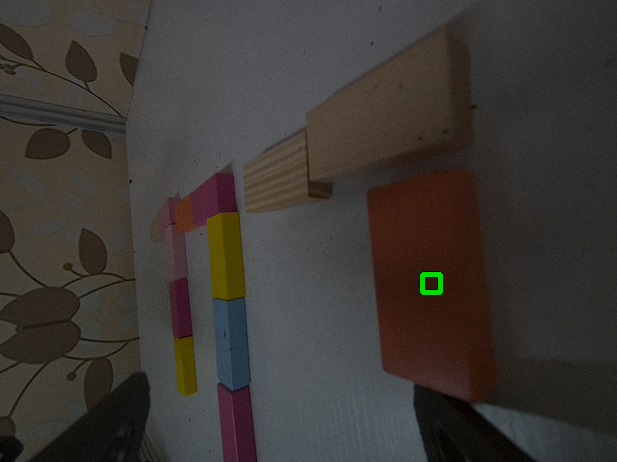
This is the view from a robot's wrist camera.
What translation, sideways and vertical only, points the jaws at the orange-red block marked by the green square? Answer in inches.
1.7 inches to the right, then 1.6 inches up.
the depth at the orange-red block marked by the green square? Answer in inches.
~3.2 inches.
